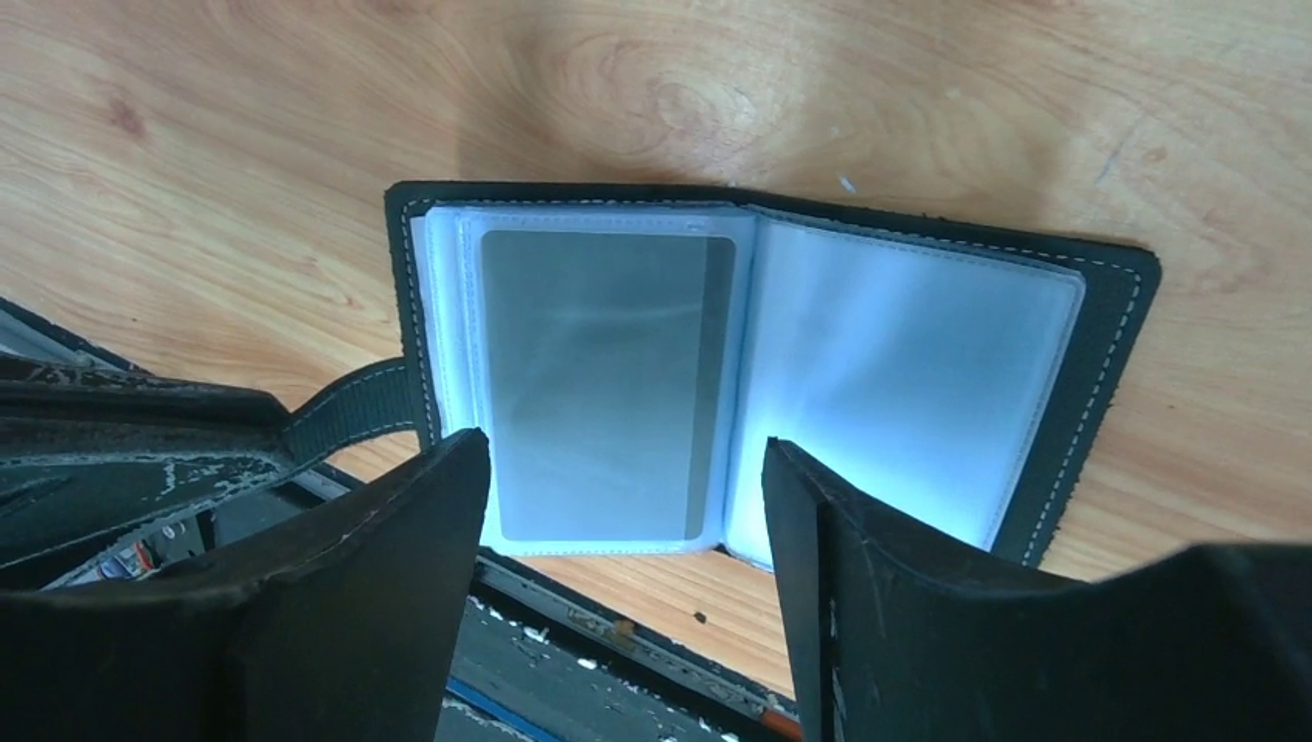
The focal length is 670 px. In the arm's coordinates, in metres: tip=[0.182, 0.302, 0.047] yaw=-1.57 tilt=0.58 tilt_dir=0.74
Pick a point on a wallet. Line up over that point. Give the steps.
Wallet: at (653, 325)
Where the gripper would land: (644, 422)
Offset right in the image ≈ 0.003 m
Offset up in the image ≈ 0.024 m
Image right, in the arm's axes = (cos(yaw), sin(yaw)) = (cos(-1.57), sin(-1.57)) = (0.001, -1.000)
Image up, in the arm's axes = (-sin(yaw), cos(yaw)) = (1.000, 0.001)
Move = offset right × image right + offset up × image up = 0.003 × (0.001, -1.000) + 0.024 × (1.000, 0.001) = (0.024, -0.003) m
Goal = tip + move = (0.182, 0.302) + (0.024, -0.003) = (0.206, 0.299) m
Distance to move = √(0.024² + (-0.003)²) = 0.024 m
Lined up before moving (within 0.02 m)? 0.024 ≥ 0.02, so no
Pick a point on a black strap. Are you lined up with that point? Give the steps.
Black strap: at (362, 408)
Where the gripper would land: (644, 422)
Offset right in the image ≈ -0.060 m
Offset up in the image ≈ 0.005 m
Image right, in the arm's axes = (cos(yaw), sin(yaw)) = (cos(-1.57), sin(-1.57)) = (0.001, -1.000)
Image up, in the arm's axes = (-sin(yaw), cos(yaw)) = (1.000, 0.001)
Move = offset right × image right + offset up × image up = -0.060 × (0.001, -1.000) + 0.005 × (1.000, 0.001) = (0.005, 0.060) m
Goal = tip + move = (0.182, 0.302) + (0.005, 0.060) = (0.187, 0.362) m
Distance to move = √(0.005² + 0.060²) = 0.060 m
Lined up (within 0.02 m)? 0.060 ≥ 0.02, so no
